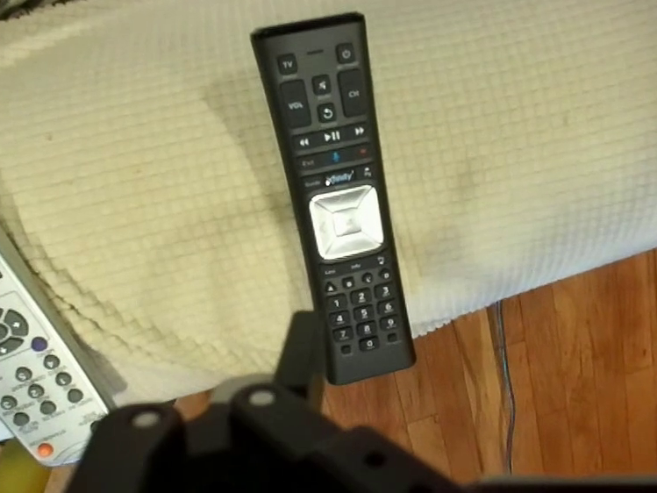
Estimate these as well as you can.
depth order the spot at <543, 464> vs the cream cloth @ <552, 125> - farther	the spot at <543, 464>
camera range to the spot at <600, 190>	360mm
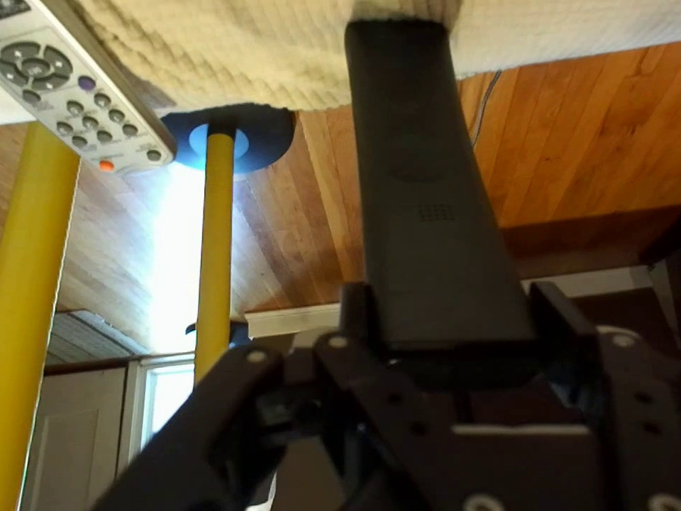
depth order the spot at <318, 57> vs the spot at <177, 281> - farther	the spot at <177, 281>
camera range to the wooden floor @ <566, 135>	1380mm
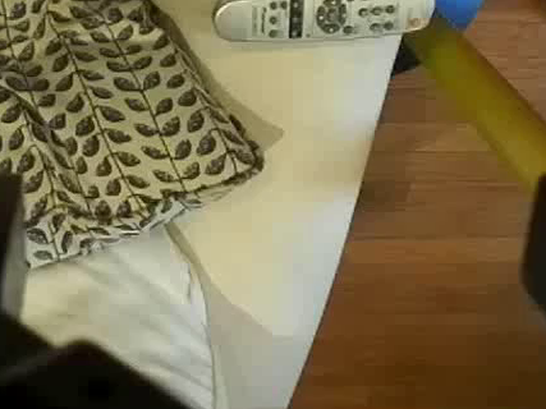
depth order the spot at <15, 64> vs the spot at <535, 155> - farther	the spot at <535, 155>
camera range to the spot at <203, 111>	754mm
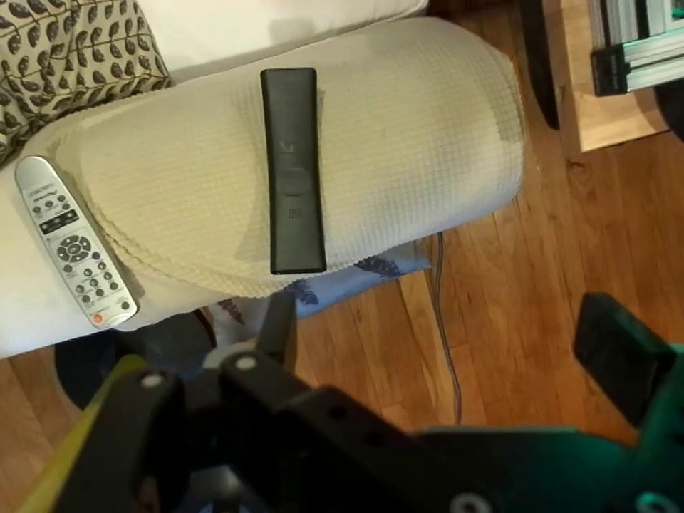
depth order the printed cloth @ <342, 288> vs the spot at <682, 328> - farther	the spot at <682, 328>
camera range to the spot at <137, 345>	1156mm
